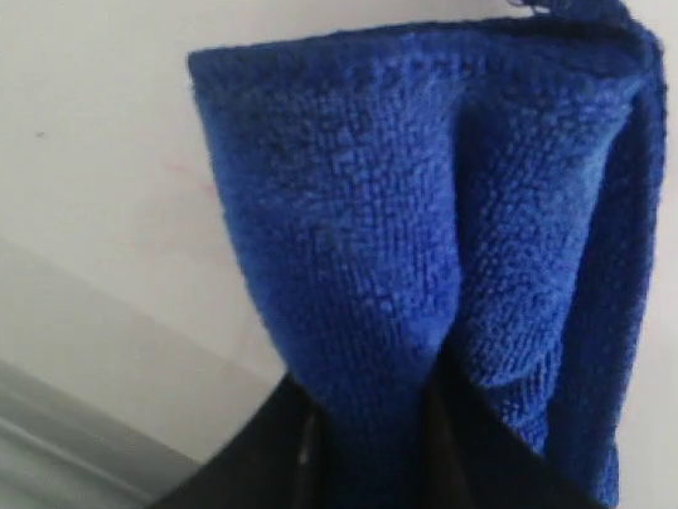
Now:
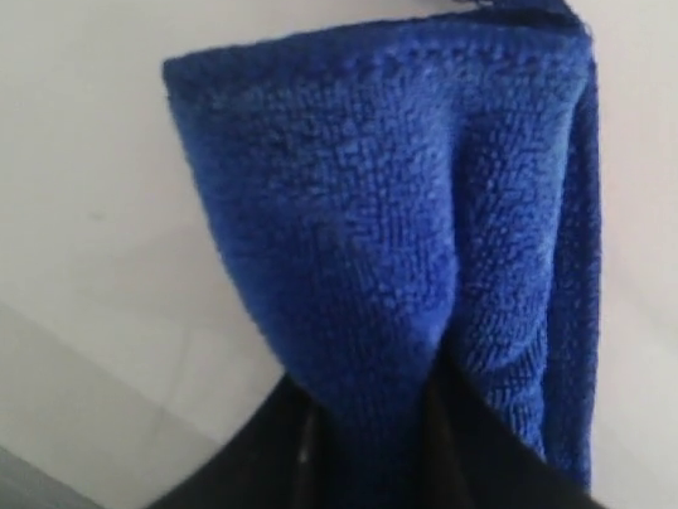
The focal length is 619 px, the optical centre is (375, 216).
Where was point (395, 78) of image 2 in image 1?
moved
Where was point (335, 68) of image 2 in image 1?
moved
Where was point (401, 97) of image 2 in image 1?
moved
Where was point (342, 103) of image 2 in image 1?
moved
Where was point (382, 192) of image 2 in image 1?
moved
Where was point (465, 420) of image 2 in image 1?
on the gripper
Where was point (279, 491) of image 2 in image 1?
on the gripper
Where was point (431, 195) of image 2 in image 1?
moved
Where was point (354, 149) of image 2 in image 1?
moved
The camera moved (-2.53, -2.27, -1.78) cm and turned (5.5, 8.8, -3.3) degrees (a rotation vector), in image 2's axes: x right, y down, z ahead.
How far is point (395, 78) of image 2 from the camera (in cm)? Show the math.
Same point in image 1: it moved, so can't triangulate
Depth: about 8.3 cm
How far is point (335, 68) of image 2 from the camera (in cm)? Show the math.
Same point in image 1: it moved, so can't triangulate
Depth: about 8.1 cm
